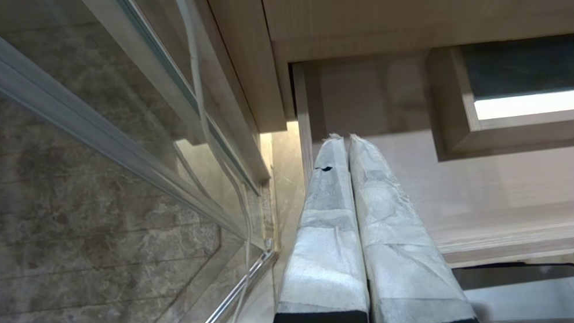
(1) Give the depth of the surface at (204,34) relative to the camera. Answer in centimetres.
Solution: ~36.0 cm
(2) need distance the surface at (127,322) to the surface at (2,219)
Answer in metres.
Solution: ~0.362 m
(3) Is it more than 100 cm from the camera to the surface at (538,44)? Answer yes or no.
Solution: no
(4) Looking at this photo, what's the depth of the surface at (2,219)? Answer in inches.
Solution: ~32.7 in
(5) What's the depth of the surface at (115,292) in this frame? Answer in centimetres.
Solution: ~76.3 cm
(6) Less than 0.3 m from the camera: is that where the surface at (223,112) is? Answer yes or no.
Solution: no
